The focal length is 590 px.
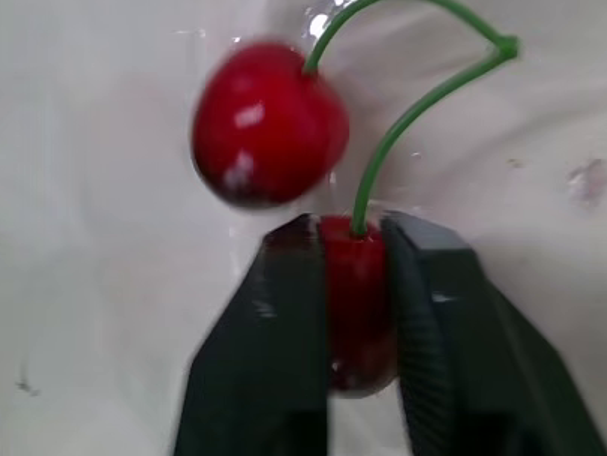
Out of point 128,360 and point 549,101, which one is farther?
point 128,360

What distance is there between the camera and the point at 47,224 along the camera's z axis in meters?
0.151

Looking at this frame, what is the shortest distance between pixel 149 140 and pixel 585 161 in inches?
3.60

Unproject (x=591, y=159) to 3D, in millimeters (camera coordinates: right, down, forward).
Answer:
(50, -12, 100)

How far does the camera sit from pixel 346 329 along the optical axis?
0.298ft

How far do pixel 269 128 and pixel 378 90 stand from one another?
2.9cm

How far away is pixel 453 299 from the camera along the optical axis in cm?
7.2

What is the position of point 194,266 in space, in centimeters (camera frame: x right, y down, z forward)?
(-2.5, 0.9, 13.4)

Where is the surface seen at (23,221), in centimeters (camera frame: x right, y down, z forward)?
(-7.4, -0.2, 15.4)

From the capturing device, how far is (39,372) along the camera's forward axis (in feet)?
0.523

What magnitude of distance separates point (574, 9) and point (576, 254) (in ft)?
0.139

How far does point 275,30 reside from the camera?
11.9cm

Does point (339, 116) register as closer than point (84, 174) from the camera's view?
Yes

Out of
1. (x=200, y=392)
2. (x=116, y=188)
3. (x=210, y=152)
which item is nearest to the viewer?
(x=200, y=392)

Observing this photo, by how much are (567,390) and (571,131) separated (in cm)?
5.2

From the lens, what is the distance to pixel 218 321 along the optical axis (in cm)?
7.3

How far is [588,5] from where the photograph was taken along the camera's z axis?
0.096m

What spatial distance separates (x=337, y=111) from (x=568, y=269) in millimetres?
50

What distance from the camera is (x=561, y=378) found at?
6.7 centimetres

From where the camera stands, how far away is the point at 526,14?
9.9 cm

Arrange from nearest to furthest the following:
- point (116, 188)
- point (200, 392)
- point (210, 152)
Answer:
1. point (200, 392)
2. point (210, 152)
3. point (116, 188)

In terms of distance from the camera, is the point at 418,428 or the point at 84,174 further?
the point at 84,174

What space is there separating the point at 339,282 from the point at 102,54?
0.086 meters
